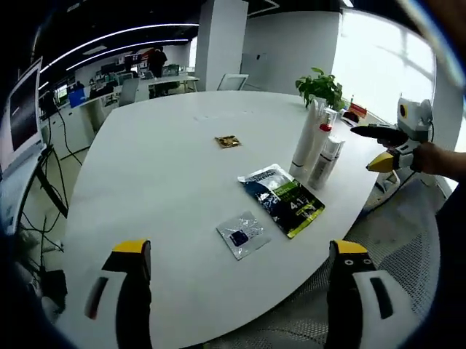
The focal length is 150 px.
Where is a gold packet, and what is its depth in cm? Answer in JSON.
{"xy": [227, 141], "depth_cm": 44.4}
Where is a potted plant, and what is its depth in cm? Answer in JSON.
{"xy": [320, 87], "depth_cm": 80.6}
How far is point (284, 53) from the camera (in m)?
2.249
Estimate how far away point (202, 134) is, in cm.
46.4
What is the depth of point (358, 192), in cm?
32.7
